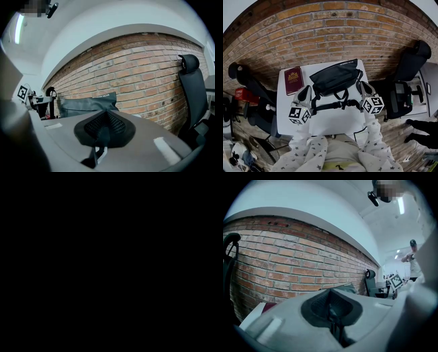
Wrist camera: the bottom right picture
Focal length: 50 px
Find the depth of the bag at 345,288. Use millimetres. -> Roughly 267mm.
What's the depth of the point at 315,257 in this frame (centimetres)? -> 40.1cm or so.
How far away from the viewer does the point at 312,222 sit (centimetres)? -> About 33.3cm.
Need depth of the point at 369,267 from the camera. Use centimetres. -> 104.7cm from the camera.
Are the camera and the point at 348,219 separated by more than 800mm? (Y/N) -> N
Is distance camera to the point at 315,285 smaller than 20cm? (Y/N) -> N
